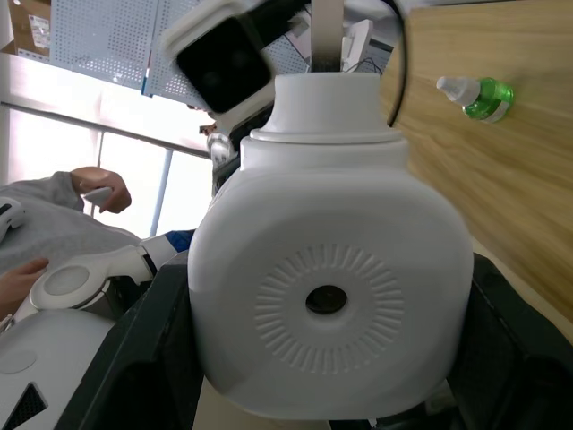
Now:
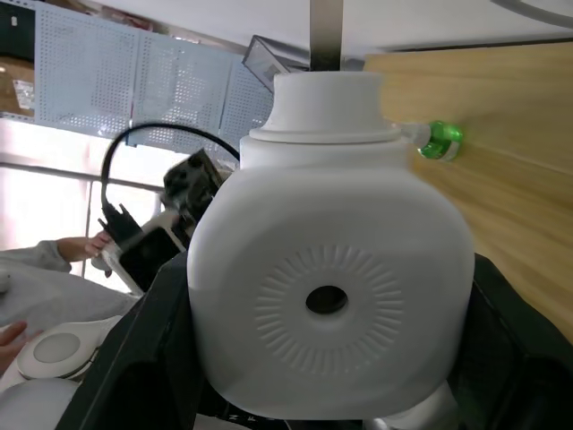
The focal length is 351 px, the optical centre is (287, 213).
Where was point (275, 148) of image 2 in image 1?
moved
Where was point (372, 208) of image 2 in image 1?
moved
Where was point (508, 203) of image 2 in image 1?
[560, 169]
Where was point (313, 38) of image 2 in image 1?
moved
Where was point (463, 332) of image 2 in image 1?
on the gripper
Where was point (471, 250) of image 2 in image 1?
on the gripper
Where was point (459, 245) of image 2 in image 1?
on the gripper
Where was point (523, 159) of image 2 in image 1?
out of view
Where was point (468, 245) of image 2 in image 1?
on the gripper
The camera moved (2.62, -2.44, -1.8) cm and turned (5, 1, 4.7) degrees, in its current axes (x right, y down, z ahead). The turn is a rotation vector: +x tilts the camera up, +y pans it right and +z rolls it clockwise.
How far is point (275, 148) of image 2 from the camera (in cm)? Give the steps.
Same point in image 1: it moved, so can't triangulate
Depth by eye ≈ 6.9 cm
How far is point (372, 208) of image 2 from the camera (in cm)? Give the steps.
Same point in image 1: it moved, so can't triangulate
Depth by eye ≈ 6.4 cm
